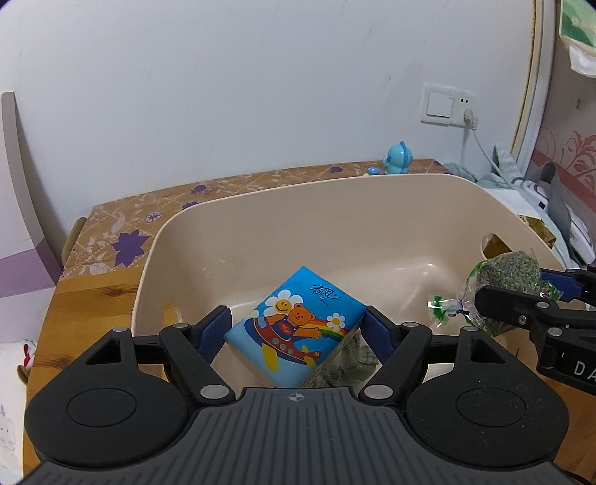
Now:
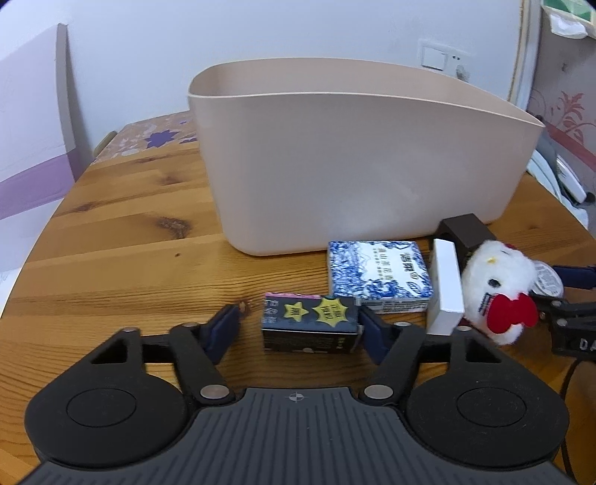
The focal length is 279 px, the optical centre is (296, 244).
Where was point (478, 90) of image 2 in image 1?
[512, 218]
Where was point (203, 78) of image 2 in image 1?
[151, 275]
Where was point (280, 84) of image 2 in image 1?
[259, 227]
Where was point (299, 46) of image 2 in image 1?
[283, 107]
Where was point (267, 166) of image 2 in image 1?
out of view
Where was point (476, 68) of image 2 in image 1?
[484, 110]
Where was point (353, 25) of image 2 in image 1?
[348, 75]
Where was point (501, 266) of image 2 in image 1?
out of view
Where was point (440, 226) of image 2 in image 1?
hidden
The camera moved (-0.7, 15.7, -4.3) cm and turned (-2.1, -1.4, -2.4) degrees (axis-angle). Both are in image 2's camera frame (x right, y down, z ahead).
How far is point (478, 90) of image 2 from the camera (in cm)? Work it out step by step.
In image 1: (512, 218)
Lens distortion: too large to triangulate
Estimated depth ≈ 23.6 cm
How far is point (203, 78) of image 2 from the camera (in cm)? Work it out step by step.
In image 1: (151, 275)
Lens distortion: too large to triangulate
Estimated depth ≈ 20.6 cm
